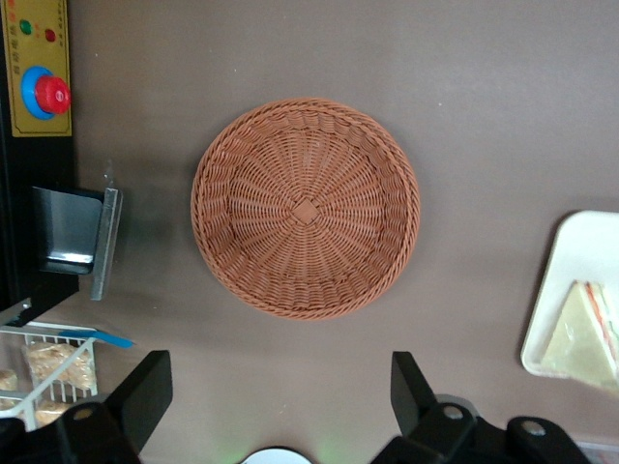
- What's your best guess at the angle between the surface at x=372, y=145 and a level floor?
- 61°
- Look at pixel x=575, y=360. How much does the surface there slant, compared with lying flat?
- 85°
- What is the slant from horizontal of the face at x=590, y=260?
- 1°
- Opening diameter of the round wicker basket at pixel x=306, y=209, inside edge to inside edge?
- 27 centimetres
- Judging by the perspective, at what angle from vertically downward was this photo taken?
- 18°
